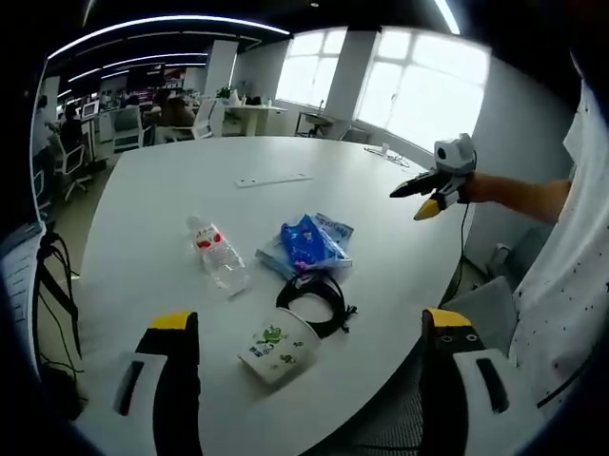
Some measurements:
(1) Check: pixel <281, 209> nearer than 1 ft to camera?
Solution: No
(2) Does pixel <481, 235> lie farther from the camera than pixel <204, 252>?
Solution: Yes
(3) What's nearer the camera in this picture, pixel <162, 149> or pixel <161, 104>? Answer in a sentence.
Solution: It's pixel <162, 149>.
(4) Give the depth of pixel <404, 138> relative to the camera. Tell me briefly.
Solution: Depth: 7.6 ft.
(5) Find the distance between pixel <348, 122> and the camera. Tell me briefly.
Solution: Estimated at 9.3 ft.
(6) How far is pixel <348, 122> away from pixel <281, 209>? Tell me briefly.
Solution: ~9.5 ft
